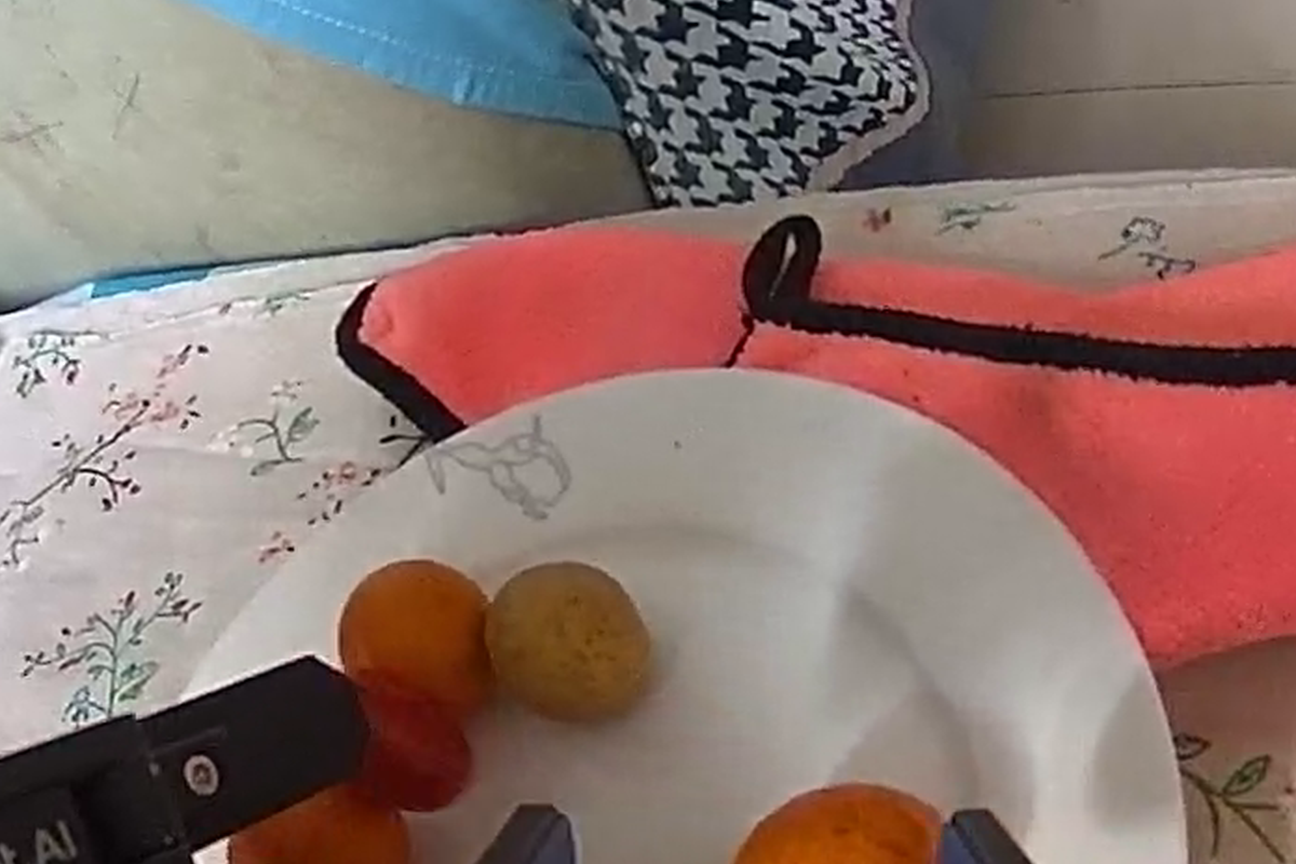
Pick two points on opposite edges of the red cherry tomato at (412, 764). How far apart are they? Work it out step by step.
True span ≈ 2.0 cm
Edges: (411, 811), (416, 693)
Span in the image = √((416 - 411)² + (811 - 693)²) = 118 px
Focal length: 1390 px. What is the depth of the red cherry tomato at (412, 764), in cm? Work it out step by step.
Distance from the camera = focal length · true span / span in the image = 1390 · 2.0 / 118 = 23.6 cm
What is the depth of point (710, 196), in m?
0.440
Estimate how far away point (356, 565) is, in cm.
27.4
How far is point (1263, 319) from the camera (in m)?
0.212
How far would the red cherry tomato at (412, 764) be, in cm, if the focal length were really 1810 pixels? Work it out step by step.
Distance from the camera = focal length · true span / span in the image = 1810 · 2.0 / 118 = 30.7 cm
